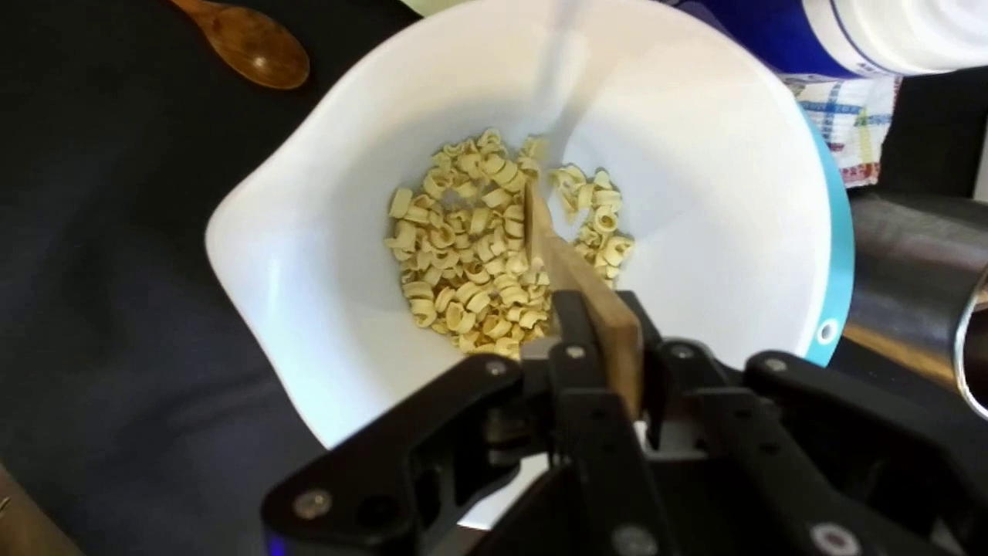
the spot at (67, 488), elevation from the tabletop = 0 centimetres
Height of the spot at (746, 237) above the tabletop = 13 centimetres
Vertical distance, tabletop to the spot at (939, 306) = 14 centimetres
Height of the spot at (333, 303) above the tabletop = 11 centimetres
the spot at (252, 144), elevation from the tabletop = 0 centimetres
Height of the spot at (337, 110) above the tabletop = 17 centimetres
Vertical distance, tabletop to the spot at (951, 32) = 22 centimetres
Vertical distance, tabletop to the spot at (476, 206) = 2 centimetres
